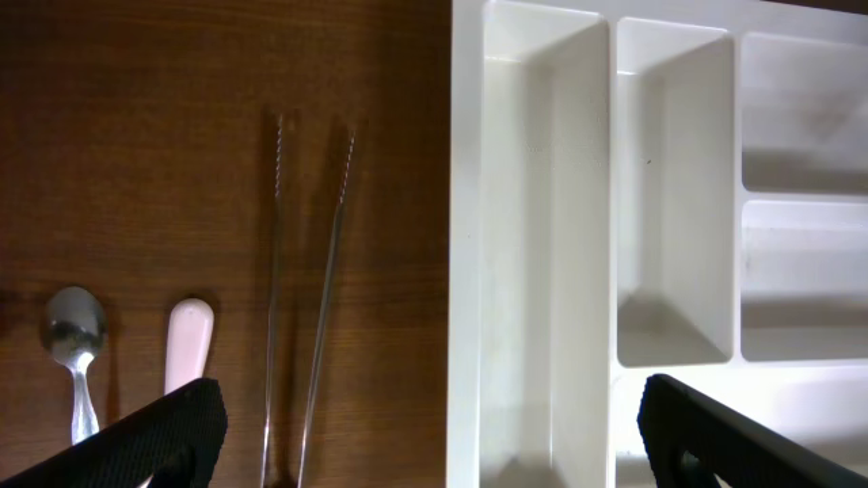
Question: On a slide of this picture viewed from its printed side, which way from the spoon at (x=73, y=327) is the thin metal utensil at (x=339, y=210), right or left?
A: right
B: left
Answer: A

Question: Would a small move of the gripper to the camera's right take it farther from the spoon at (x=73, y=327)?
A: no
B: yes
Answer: B

